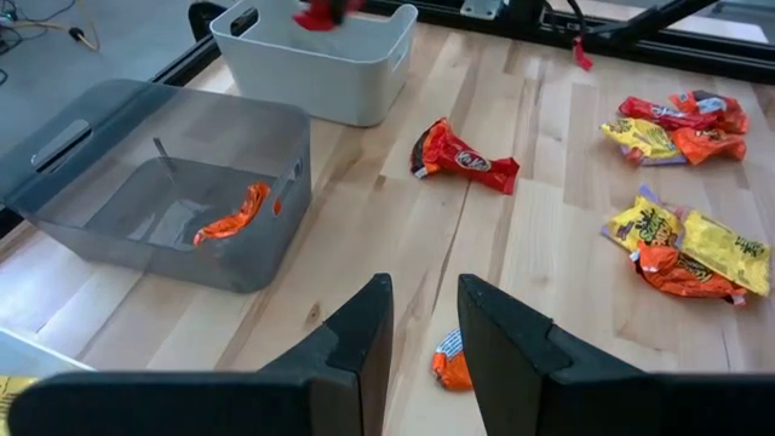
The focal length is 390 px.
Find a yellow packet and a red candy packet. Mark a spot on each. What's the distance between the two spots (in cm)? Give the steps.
Yellow packet: pixel (647, 223), depth ≈ 33.7 cm
Red candy packet: pixel (442, 151), depth ≈ 37.2 cm
Offset across the image ≈ 18.6 cm
Depth offset = 37.2 - 33.7 = 3.5 cm
Distance = sqrt(offset across the image^2 + depth offset^2) = sqrt(18.6^2 + 3.5^2) = 18.9 cm
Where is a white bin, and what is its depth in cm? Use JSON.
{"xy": [332, 73], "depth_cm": 37.5}
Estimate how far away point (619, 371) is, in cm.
5.8
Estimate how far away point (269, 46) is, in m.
0.373
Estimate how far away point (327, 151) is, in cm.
40.1
